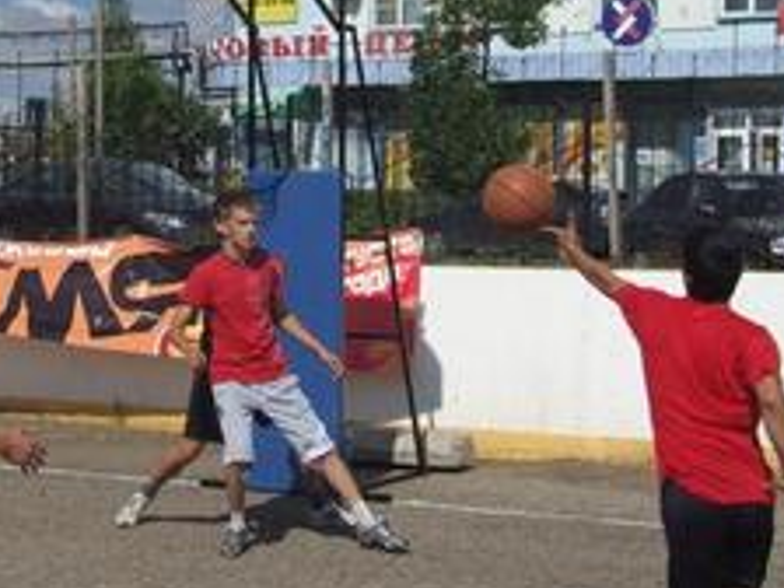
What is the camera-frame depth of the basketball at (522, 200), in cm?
785.2
